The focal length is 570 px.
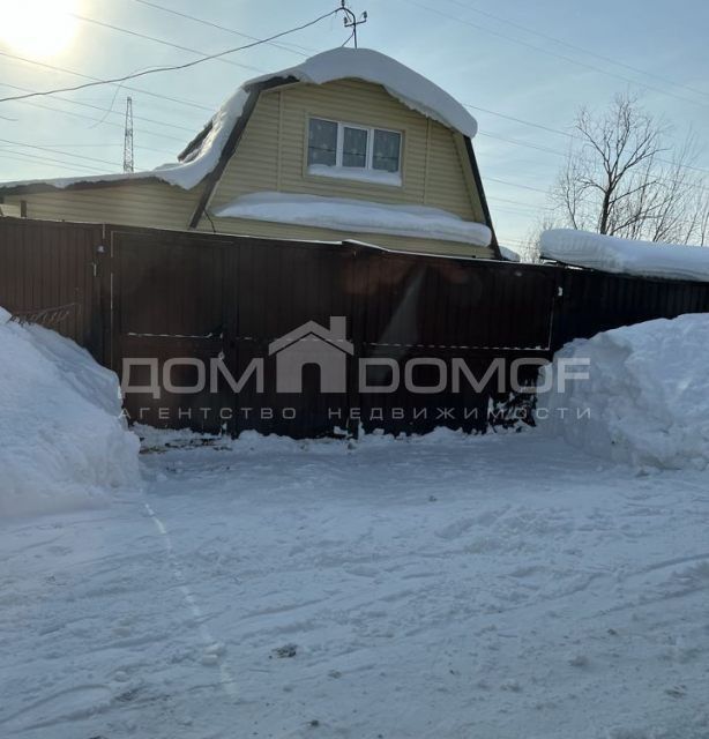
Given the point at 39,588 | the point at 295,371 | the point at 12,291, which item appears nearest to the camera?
the point at 39,588

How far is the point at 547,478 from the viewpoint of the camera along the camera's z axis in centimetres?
539

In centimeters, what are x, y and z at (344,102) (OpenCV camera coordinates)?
(-20, -554, 1188)

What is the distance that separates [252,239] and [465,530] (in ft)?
11.9

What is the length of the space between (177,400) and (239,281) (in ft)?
4.49

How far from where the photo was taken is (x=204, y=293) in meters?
5.79

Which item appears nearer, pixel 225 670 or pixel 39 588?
pixel 225 670

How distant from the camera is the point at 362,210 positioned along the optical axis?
11367 mm

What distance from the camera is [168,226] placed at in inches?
411

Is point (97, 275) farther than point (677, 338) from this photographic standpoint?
No

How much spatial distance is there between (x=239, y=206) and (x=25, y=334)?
6.34m

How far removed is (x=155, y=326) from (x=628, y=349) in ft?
16.8

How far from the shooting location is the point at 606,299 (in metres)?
7.59

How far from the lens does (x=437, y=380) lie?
681cm

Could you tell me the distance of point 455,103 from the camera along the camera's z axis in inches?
479

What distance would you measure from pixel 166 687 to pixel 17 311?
4210 mm

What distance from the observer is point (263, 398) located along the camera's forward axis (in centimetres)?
612

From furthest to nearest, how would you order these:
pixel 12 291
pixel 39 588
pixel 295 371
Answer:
pixel 295 371, pixel 12 291, pixel 39 588

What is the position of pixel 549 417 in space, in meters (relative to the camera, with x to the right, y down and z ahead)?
(2.43, 0.60, 7.16)

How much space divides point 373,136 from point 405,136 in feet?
2.36

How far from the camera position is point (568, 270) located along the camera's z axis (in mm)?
7309

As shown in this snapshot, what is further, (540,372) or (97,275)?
(540,372)

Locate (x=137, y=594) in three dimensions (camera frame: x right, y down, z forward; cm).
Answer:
(-109, 113, 288)
